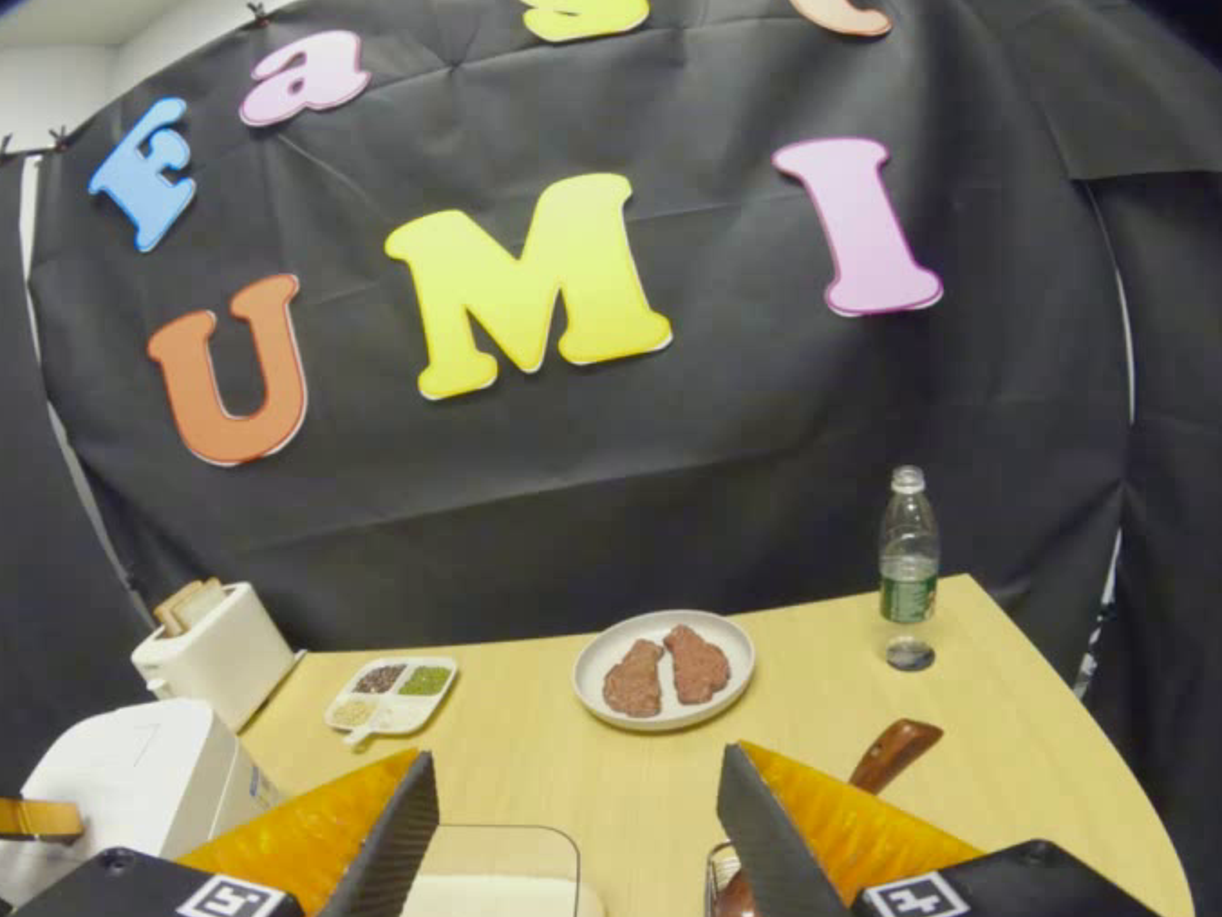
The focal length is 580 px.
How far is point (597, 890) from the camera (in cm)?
36.0
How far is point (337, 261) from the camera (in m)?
0.721
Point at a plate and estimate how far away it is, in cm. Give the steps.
Pixel: (644, 626)
Edge pixels: (573, 678), (755, 662)
Span in the image = √((755 − 573)² + (678 − 662)²) = 183 px
True span ≈ 20.0 cm
Distance from the camera = focal length × true span ÷ span in the image = 580 × 20.0 ÷ 183 = 63.4 cm
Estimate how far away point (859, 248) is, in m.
0.632
